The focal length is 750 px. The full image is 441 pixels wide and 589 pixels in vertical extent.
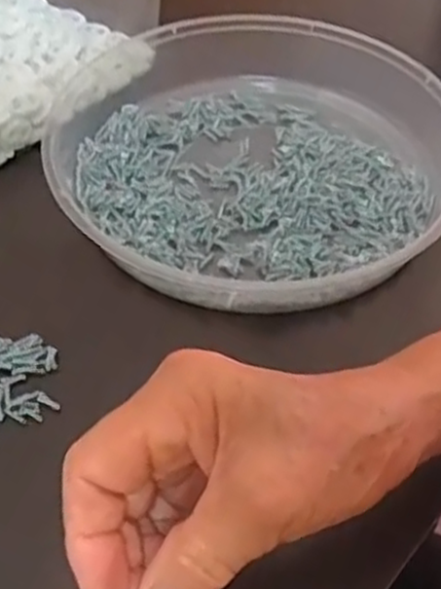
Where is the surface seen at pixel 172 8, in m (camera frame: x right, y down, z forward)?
(-0.044, -0.265, 0.763)

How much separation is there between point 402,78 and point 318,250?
0.147 m

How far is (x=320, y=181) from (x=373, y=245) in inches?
2.26

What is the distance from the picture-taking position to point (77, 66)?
519 mm

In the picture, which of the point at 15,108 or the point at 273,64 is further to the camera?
the point at 273,64

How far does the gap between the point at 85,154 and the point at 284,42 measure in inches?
6.27

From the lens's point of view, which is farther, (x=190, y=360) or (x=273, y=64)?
(x=273, y=64)

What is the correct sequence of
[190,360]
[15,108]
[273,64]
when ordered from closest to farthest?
[190,360], [15,108], [273,64]

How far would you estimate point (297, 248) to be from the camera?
16.48 inches

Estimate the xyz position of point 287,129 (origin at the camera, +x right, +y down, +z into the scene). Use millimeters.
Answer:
(43, -101, 494)

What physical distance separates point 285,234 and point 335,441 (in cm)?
22.1

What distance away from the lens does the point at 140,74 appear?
0.546 m

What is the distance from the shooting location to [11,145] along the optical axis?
18.62 inches

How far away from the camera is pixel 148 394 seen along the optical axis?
0.220m

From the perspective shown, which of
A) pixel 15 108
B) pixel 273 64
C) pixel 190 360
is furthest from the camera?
pixel 273 64

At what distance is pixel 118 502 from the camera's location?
0.727 ft

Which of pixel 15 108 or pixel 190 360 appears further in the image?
pixel 15 108

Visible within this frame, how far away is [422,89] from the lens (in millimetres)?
479

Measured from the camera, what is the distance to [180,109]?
50.9 cm

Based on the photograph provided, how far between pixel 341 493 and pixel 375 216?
0.246 metres

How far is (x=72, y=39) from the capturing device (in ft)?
1.832

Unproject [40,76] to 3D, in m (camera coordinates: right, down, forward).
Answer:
(-0.113, -0.135, 0.508)

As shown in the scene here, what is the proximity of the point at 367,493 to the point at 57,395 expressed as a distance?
0.189 m
